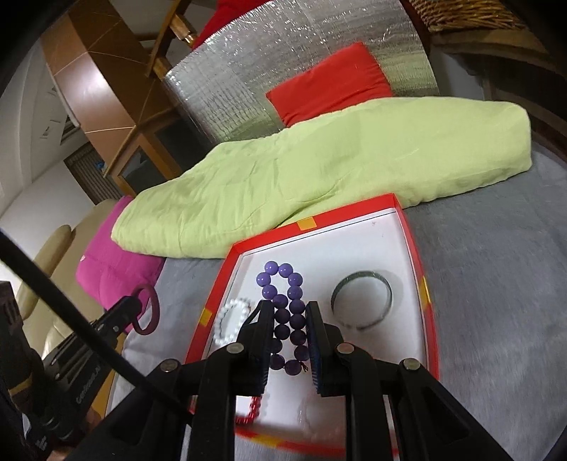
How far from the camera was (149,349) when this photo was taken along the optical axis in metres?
0.325

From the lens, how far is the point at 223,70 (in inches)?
23.62

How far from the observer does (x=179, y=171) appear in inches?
31.43

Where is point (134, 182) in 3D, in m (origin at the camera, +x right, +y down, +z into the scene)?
(-0.762, -0.335, 0.846)

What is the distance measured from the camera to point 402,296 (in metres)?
0.179

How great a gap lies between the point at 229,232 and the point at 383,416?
0.328 meters

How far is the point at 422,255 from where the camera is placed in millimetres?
198

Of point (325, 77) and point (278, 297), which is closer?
point (278, 297)

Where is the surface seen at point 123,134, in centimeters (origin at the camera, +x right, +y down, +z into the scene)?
(-70.6, -49.6, 63.8)

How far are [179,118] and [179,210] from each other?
70.6 cm

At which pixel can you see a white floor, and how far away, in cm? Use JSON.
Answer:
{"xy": [383, 241], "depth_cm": 23.3}

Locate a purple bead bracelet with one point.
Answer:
[287, 312]

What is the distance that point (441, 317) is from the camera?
0.484 ft

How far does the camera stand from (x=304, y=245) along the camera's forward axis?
297 millimetres

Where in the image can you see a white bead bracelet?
(230, 319)

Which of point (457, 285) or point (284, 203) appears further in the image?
point (284, 203)

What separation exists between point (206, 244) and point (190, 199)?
131mm

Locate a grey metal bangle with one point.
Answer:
(361, 301)

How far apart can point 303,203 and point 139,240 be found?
0.371 metres

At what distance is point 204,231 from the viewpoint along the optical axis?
13.88 inches
